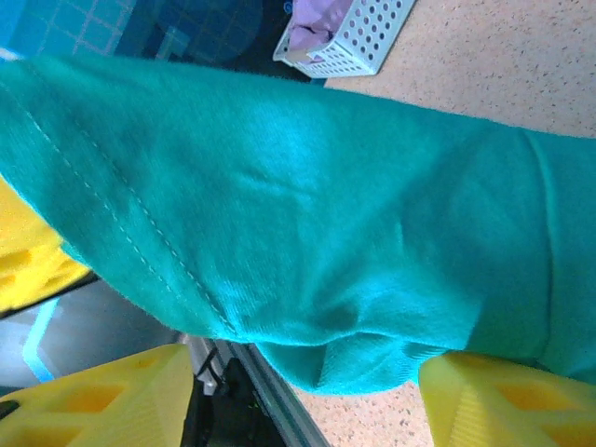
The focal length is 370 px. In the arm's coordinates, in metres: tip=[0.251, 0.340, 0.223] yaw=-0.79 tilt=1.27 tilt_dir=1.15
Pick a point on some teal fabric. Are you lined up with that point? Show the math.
Teal fabric: at (360, 237)
Spot straight below the gripper: (304, 362)
Error right in the picture ≈ 0.033 m
Error up in the picture ≈ 0.015 m
Picture right, in the arm's axes = (cos(yaw), sin(yaw)) = (cos(-0.79), sin(-0.79)) = (0.704, -0.710)
Picture up, in the arm's axes = (-sin(yaw), cos(yaw)) = (0.710, 0.704)
Move = error right * picture right + error up * picture up = 0.033 * (0.704, -0.710) + 0.015 * (0.710, 0.704) = (0.034, -0.013) m
Goal = tip + move = (0.251, 0.340) + (0.034, -0.013) = (0.285, 0.327) m
Length of the move = sqrt(0.034^2 + (-0.013)^2) = 0.036 m
Lined up (within 0.02 m)? 0.036 >= 0.02, so no
